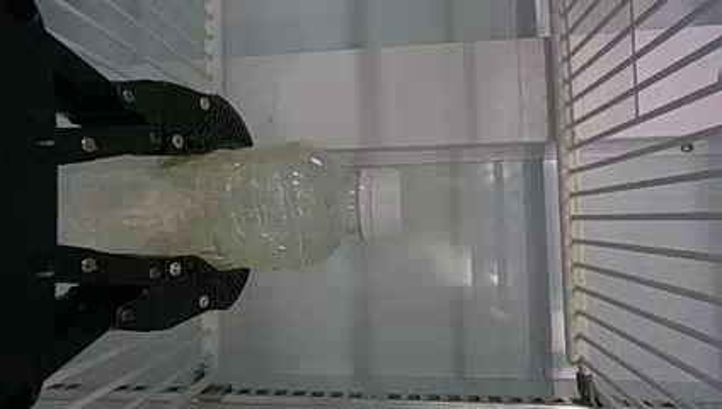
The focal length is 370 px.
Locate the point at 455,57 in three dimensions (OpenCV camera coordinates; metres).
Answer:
(0.071, -0.116, 0.294)

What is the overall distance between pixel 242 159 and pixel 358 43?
0.21m

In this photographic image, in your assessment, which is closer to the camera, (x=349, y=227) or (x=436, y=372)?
(x=349, y=227)

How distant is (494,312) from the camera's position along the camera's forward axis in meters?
0.30

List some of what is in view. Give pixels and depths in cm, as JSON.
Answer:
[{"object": "cap", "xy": [380, 203], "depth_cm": 15.4}]

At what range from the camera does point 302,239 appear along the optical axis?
14.9 centimetres

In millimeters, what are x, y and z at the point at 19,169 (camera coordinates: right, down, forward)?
(-76, -7, 81)

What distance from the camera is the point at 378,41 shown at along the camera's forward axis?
321mm

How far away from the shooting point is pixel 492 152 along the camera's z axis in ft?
0.98

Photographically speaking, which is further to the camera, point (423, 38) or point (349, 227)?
point (423, 38)

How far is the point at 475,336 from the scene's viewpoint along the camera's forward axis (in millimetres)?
305

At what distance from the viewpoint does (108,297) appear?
0.386 feet

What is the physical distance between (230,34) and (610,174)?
0.35 meters

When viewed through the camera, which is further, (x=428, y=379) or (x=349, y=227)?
(x=428, y=379)

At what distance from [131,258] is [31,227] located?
38mm

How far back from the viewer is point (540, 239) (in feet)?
1.00

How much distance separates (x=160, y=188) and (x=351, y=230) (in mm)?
79

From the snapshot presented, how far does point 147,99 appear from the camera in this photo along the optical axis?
0.12 meters
